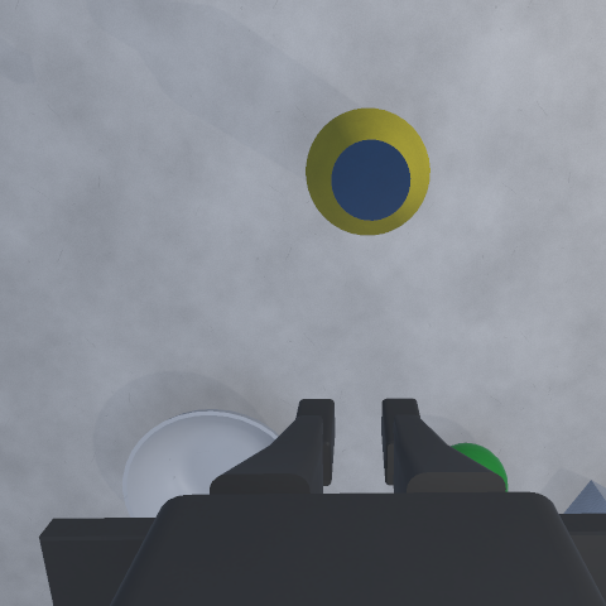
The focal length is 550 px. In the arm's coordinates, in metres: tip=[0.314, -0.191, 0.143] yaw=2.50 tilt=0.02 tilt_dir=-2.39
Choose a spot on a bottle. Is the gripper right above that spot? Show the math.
Bottle: pixel (368, 172)
Going straight down, the gripper lands at: (356, 263)
Offset right in the image ≈ 0.004 m
Offset up in the image ≈ 0.069 m
Image right, in the arm's axes = (cos(yaw), sin(yaw)) = (cos(2.50), sin(2.50)) = (-0.801, 0.598)
Image up, in the arm's axes = (-sin(yaw), cos(yaw)) = (-0.598, -0.801)
Move = offset right * image right + offset up * image up = 0.004 * (-0.801, 0.598) + 0.069 * (-0.598, -0.801) = (-0.044, -0.053) m
Goal = tip + move = (0.314, -0.191) + (-0.044, -0.053) = (0.270, -0.244) m
Length of the move = sqrt((-0.044)^2 + (-0.053)^2) = 0.069 m
Lined up (within 0.02 m)? 0.069 >= 0.02, so no
